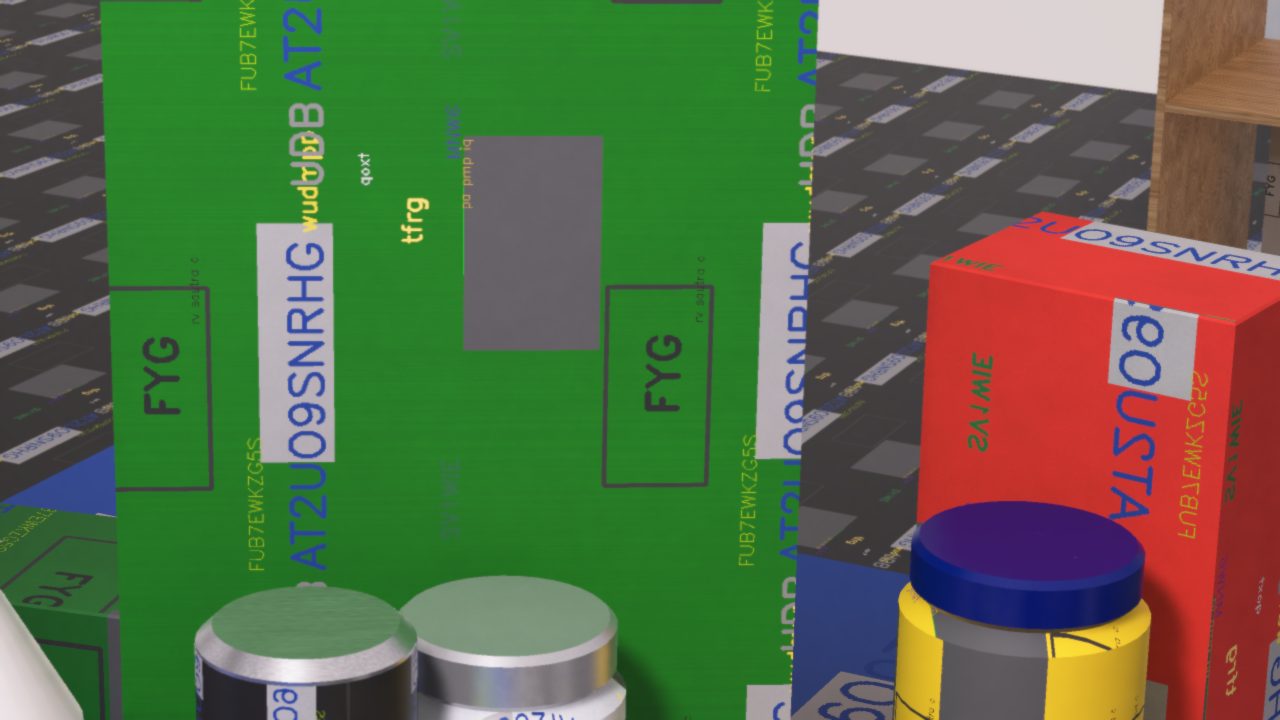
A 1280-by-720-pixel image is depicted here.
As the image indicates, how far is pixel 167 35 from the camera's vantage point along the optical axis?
0.81 meters

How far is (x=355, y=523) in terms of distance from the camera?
850 mm

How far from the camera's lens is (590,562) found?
859 millimetres

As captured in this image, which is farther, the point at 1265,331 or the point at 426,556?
the point at 1265,331

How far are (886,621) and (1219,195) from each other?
137.9 centimetres

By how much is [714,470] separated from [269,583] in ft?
0.40

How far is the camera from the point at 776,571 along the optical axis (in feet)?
2.83

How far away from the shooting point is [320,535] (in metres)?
0.85

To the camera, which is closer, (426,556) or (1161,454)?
(426,556)

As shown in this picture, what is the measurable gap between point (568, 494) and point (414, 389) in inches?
1.99

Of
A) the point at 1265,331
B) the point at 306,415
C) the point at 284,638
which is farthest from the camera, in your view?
the point at 1265,331

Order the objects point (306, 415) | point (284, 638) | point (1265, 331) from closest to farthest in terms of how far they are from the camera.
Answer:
point (284, 638) < point (306, 415) < point (1265, 331)

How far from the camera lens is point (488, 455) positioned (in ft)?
2.78

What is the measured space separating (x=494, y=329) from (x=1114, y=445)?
0.647 feet

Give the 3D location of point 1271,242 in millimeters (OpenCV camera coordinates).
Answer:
(481, -89, 2439)

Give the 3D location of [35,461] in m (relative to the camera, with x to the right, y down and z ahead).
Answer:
(-0.687, 0.115, 3.641)

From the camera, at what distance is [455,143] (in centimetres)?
82.0

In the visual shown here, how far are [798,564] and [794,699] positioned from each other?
4.70 inches

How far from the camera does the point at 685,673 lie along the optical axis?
0.87 m

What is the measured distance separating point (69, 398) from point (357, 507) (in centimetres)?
306.3

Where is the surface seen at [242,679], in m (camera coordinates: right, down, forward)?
(-0.093, 0.074, 0.747)

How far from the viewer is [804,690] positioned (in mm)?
1062
